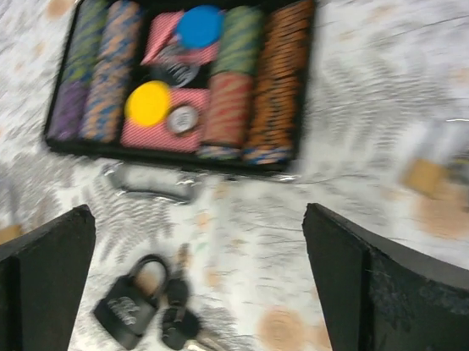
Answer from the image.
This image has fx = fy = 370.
### How long is the padlock at pixel column 126, row 309? Roughly is fine.
84 millimetres.

### I'm about to grab the padlock at pixel column 126, row 309. How wide is it? Roughly is fine.
50 millimetres.

### Could you work out the distance between the padlock at pixel column 126, row 309 and the key at pixel column 185, row 335? Roughly is fine.
62 millimetres.

